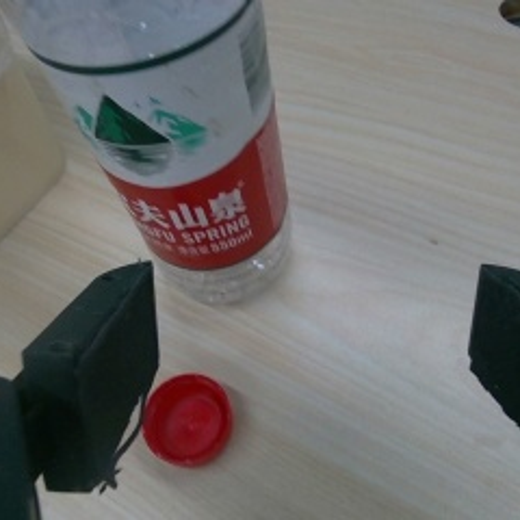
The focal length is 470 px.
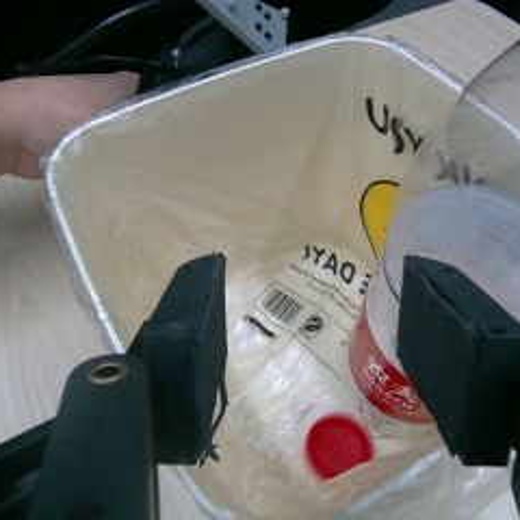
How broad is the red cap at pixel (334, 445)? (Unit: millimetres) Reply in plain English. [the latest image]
Width-wise, the red cap at pixel (334, 445) comes in at 31 millimeters.

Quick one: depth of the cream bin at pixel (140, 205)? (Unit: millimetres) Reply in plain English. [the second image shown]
The cream bin at pixel (140, 205) appears at a camera distance of 208 millimeters.

